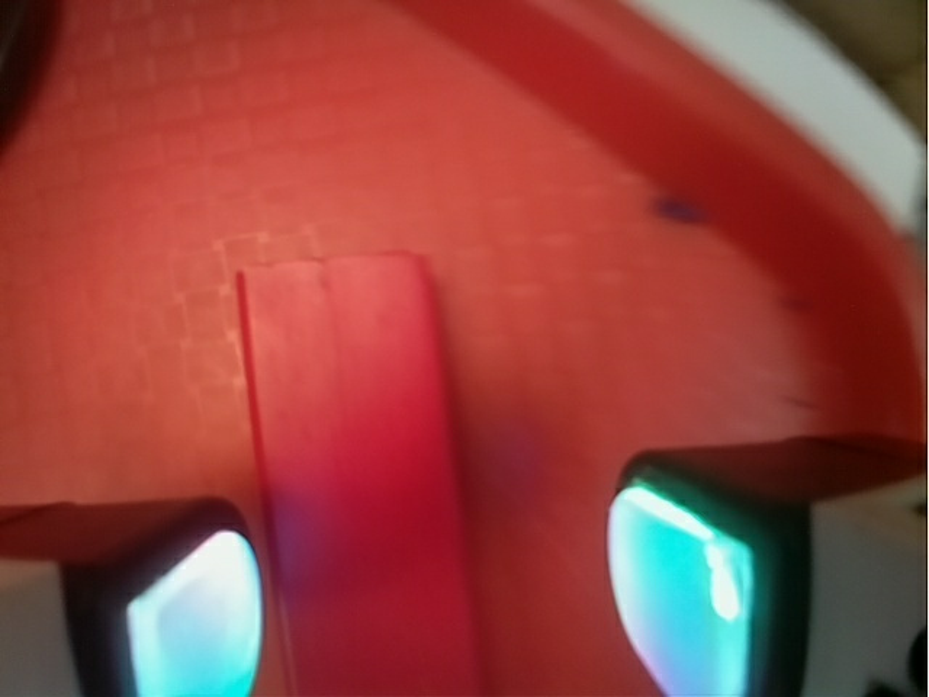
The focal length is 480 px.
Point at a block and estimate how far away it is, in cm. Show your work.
Pixel: (356, 481)
Endpoints: (264, 492), (455, 469)
Apparent size = √((455 − 264)² + (492 − 469)²) = 192 px
True size ≈ 3.1 cm
Distance from the camera = focal length × true size ÷ apparent size = 480 × 3.1 ÷ 192 = 7.8 cm
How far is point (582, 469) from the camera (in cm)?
8.8
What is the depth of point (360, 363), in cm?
7.7
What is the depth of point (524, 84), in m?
0.09
